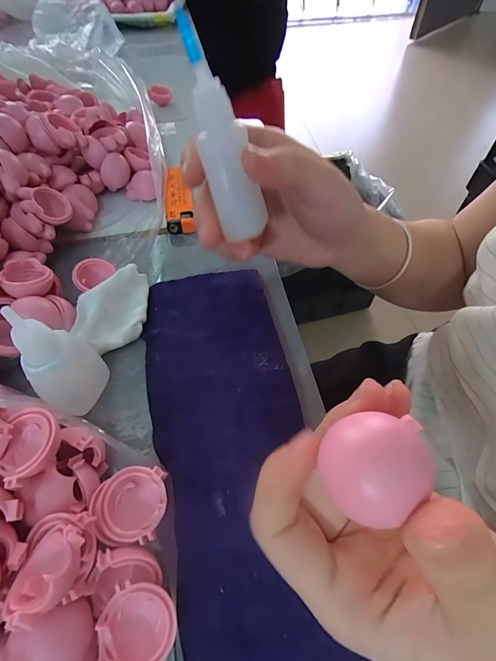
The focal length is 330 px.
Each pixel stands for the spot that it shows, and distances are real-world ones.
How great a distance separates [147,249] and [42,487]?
182 millimetres

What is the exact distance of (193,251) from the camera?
276mm

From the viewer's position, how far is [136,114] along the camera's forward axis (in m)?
0.325

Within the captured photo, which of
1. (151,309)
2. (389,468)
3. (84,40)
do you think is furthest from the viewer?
(84,40)

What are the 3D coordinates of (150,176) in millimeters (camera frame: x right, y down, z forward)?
(-85, -135, 292)

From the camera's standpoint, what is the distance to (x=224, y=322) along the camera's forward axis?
22.4 centimetres

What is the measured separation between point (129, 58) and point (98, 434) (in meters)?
0.610

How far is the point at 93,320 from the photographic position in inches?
8.32

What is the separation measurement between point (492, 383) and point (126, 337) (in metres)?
0.244

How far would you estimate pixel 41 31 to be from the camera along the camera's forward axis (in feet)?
1.475

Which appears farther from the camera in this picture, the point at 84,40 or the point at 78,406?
the point at 84,40

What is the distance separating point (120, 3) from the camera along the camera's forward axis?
0.625 metres

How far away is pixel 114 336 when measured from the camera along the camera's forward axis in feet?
0.696

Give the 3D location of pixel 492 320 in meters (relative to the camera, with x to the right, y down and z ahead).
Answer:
(0.150, -0.006, 0.205)

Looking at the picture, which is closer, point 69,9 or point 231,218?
point 231,218

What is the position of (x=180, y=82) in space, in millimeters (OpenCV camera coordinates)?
(-125, -460, 617)

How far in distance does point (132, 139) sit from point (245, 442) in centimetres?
28.8

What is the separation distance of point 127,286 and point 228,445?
0.423ft

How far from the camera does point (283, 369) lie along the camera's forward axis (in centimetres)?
20.3

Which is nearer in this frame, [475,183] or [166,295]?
[166,295]

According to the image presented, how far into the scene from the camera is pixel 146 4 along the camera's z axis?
634mm

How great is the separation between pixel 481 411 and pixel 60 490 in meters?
0.257

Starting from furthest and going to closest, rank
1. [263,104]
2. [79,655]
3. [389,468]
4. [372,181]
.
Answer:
1. [263,104]
2. [372,181]
3. [79,655]
4. [389,468]
